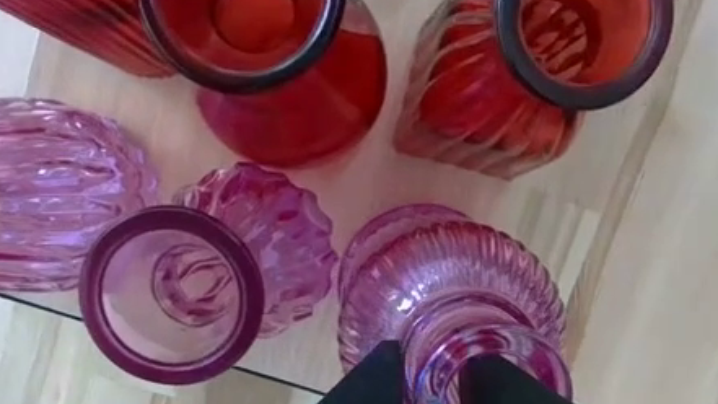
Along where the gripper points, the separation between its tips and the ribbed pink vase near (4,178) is 1.9 inches.
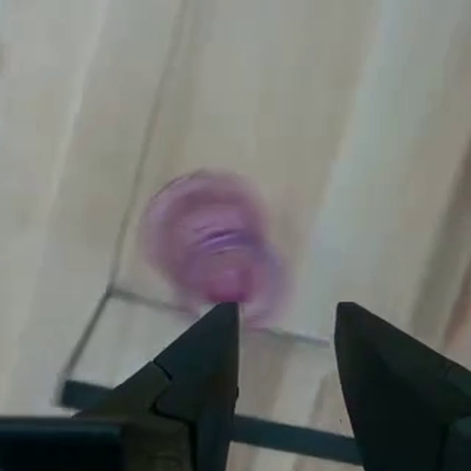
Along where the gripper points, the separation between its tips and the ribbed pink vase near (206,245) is 7.1 inches.
